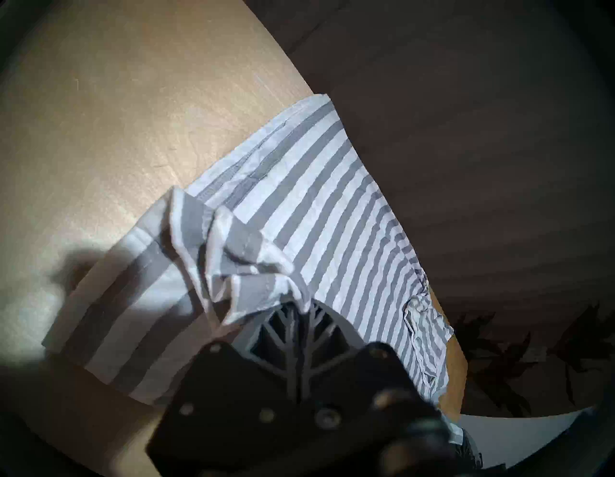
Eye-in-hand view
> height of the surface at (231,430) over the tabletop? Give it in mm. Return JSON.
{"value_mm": 124}
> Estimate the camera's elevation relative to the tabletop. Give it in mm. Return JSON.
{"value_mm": 176}
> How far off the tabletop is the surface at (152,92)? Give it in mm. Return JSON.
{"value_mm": 0}
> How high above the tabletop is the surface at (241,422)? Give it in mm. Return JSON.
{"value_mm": 124}
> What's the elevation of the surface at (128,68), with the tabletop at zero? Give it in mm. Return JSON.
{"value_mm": 0}
